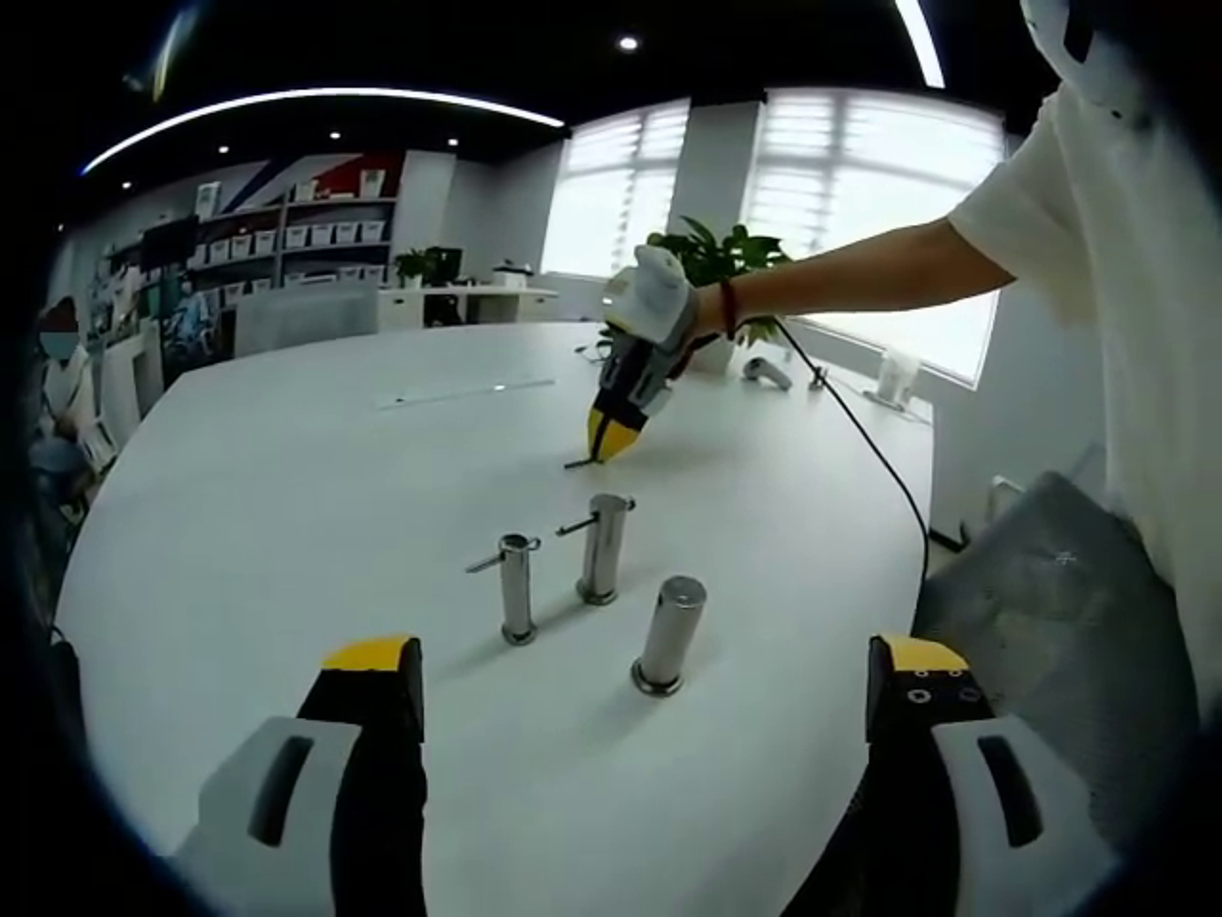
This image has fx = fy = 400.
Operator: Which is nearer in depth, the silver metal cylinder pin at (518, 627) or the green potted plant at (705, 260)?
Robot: The silver metal cylinder pin
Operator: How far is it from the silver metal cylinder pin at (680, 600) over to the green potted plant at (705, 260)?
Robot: Roughly 33.5 in
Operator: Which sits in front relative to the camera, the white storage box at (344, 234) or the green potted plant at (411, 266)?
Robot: The green potted plant
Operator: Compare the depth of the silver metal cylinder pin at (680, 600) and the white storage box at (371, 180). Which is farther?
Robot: The white storage box
